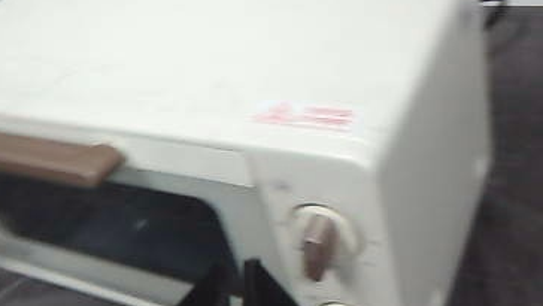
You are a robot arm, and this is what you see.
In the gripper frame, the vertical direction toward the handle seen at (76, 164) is down.
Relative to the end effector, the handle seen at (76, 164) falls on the left.
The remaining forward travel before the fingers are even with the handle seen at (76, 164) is 0.228 meters.
